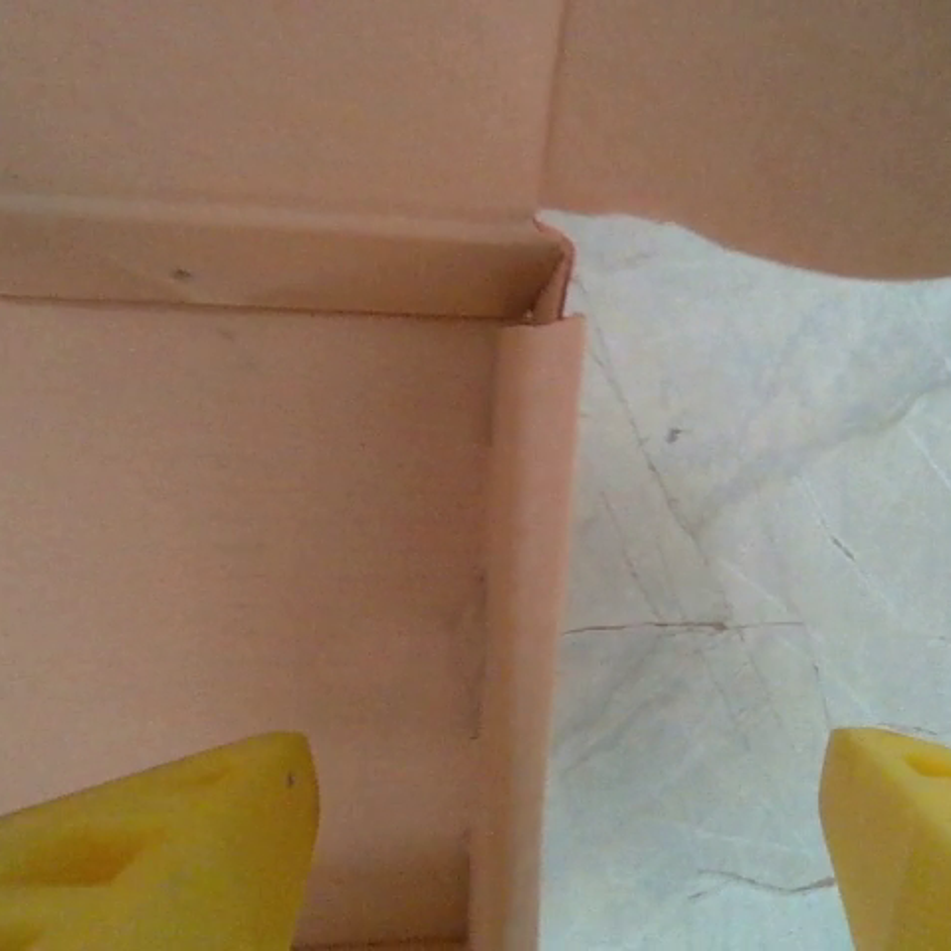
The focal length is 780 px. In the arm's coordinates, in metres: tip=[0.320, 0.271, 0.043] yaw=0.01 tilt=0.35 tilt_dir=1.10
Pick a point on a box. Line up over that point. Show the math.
Box: pixel (228, 553)
Where the gripper would land: (536, 679)
Gap right in the image ≈ -0.043 m
Gap up in the image ≈ 0.022 m
Image right, in the arm's axes = (cos(yaw), sin(yaw)) = (cos(0.01), sin(0.01)) = (1.000, 0.010)
Image up, in the arm's axes = (-sin(yaw), cos(yaw)) = (-0.010, 1.000)
Move = gap right · image right + gap up · image up = -0.043 · (1.000, 0.010) + 0.022 · (-0.010, 1.000) = (-0.043, 0.022) m
Goal = tip + move = (0.320, 0.271) + (-0.043, 0.022) = (0.277, 0.293) m
Distance to move = √((-0.043)² + 0.022²) = 0.048 m
Lined up already (within 0.02 m)? 0.048 ≥ 0.02, so no
